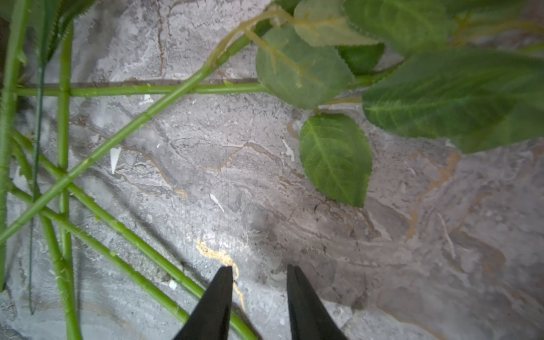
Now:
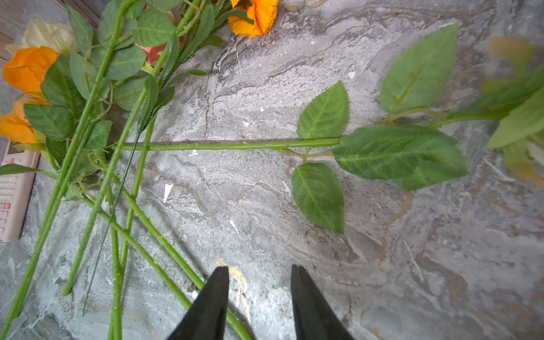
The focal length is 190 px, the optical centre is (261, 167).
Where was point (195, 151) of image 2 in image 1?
[148, 97]
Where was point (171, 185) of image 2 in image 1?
[119, 149]
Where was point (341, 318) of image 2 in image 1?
[354, 300]
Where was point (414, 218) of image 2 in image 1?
[456, 186]
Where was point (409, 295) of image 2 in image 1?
[436, 274]
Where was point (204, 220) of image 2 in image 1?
[174, 195]
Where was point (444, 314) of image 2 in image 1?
[473, 290]
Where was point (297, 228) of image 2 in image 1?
[303, 202]
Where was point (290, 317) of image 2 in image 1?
hidden
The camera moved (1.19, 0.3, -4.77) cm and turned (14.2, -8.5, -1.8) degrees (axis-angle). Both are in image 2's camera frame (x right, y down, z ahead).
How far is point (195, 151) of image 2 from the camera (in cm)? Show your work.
Match in image 1: (148, 97)
Lens distortion: small
Corrected for the turn = (148, 97) rotated by (-14.2, 8.5, 1.8) degrees = (190, 147)
Parallax in x = 190 - 195 = -5 px, too small to triangulate
Depth by eye ~ 19.7 cm
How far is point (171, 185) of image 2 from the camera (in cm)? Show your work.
Match in image 1: (119, 149)
Lens distortion: small
Corrected for the turn = (119, 149) rotated by (-14.2, 8.5, 1.8) degrees = (158, 192)
Parallax in x = 158 - 171 = -13 px
Pixels from centre = 158 - 261 = -103 px
Depth = (focal length * move right - pixels from centre * move ahead) / parallax = (190 * 1.19 - (-103) * (-4.77)) / (-13) = (226.1 - 491.31) / (-13) = -265.21 / (-13) = 20.4 cm
